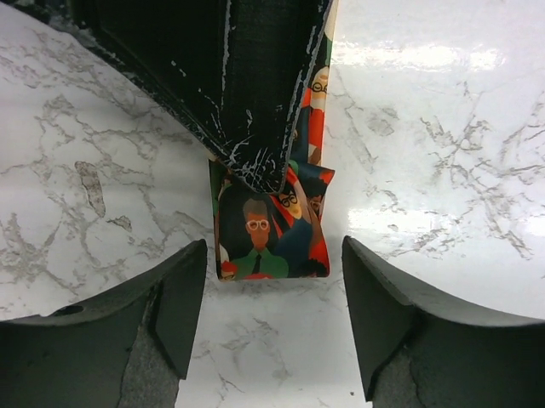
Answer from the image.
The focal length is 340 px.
Based on this photo, what's the distance between the surface at x=407, y=359 and the surface at x=511, y=285? Report lengths in metres. Round it.
0.12 m
The surface at x=427, y=159 to the surface at x=251, y=59, how far? Report lengths in metres. Round it.
0.10 m
Compute the norm of the vector from the surface at x=486, y=139 to the surface at x=421, y=285. Report lengths in metres. Round it.
0.09 m
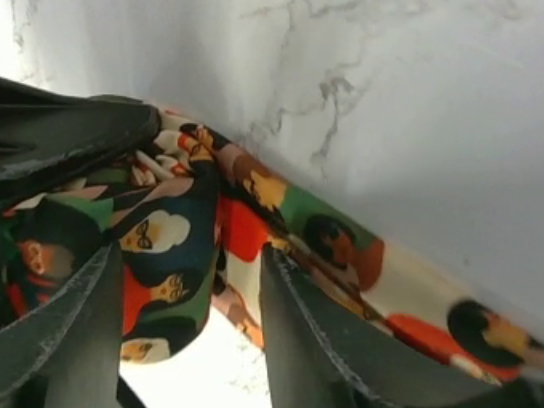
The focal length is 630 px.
Based on this photo, what's the distance between the surface at x=372, y=295 and the surface at x=312, y=183? Report lengths in metres. Round it.
0.03 m
The surface at x=338, y=2 to the surface at x=524, y=82, how far? Report lengths in metres. Round it.
0.04 m
Compute the norm of the vector from the surface at x=477, y=61 to the surface at x=442, y=311. Report lengths in metres. Round it.
0.05 m
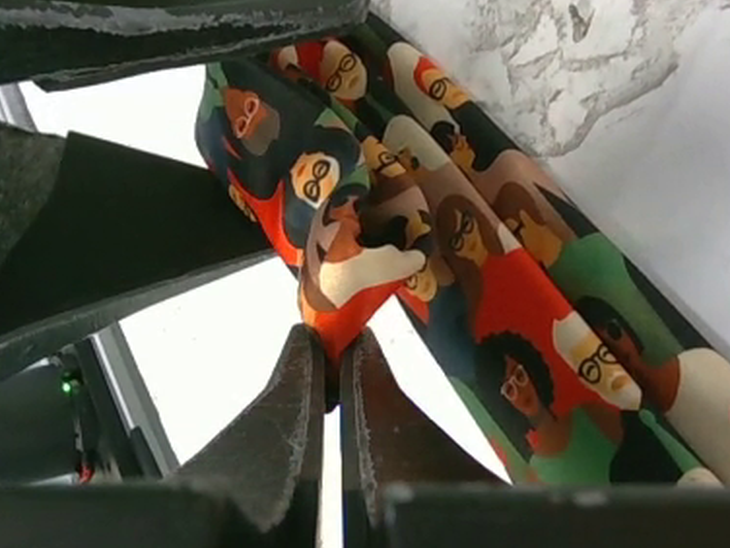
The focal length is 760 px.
Based on this photo, what's the distance between the surface at x=0, y=430 and the surface at x=274, y=102? Report lengths in metres. Round it.
0.31 m
The surface at x=131, y=140 to the surface at x=235, y=8, how far? Report lengths in metres. Round it.
0.23 m
Compute the norm of the vector from the surface at x=635, y=57 to the surface at x=78, y=57. Report lengths in metres. Round it.
0.08 m
